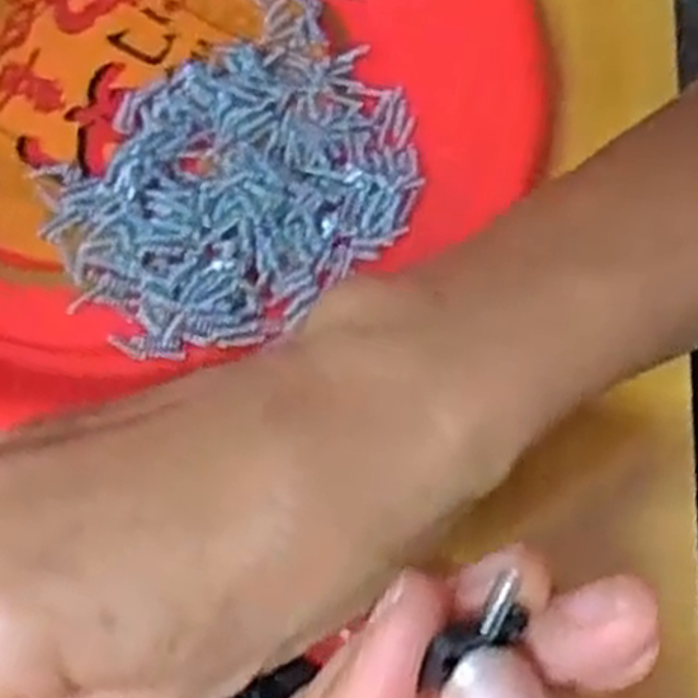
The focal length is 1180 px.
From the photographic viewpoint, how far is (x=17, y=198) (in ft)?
1.028

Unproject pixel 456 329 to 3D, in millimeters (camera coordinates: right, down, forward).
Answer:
(20, -4, 223)

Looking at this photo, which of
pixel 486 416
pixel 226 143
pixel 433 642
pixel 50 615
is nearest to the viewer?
pixel 433 642

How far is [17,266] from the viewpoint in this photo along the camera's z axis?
1.007 ft

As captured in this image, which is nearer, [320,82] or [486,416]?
[486,416]

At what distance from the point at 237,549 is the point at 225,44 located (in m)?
0.189

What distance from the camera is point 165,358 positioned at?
0.972 ft

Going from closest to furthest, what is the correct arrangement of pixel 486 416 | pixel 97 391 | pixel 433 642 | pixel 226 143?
pixel 433 642 < pixel 486 416 < pixel 97 391 < pixel 226 143

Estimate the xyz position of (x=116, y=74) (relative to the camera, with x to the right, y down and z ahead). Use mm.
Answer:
(-67, -79, 336)

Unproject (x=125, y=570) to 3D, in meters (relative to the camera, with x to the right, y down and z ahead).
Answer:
(-0.037, 0.037, 0.194)

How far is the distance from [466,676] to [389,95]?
209 mm

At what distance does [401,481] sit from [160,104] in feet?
0.517

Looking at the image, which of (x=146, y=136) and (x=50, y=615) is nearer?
(x=50, y=615)

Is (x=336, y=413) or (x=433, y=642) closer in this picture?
(x=433, y=642)

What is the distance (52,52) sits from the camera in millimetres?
334

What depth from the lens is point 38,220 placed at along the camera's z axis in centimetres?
31.1

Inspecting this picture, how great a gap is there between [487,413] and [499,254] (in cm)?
3.9

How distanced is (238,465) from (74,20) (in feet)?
0.627

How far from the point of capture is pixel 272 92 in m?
0.332

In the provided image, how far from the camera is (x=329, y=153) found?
0.327 metres

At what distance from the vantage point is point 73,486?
0.200m

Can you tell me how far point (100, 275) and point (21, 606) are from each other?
0.431 feet

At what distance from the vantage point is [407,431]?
212 mm
